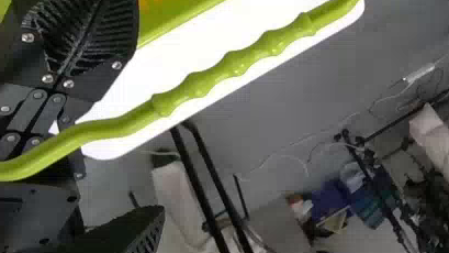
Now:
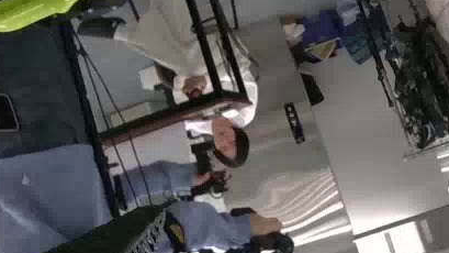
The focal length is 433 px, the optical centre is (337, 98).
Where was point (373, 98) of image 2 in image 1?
out of view
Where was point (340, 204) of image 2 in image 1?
out of view
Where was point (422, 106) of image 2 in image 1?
out of view
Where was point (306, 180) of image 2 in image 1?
out of view
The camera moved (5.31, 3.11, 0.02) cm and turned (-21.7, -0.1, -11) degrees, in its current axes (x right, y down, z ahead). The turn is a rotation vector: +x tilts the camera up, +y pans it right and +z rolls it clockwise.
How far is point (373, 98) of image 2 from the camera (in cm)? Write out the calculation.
Match in image 1: out of view, so can't triangulate
Estimated depth ≈ 463.8 cm
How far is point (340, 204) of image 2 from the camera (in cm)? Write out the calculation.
Match in image 1: out of view, so can't triangulate
Estimated depth ≈ 383.7 cm
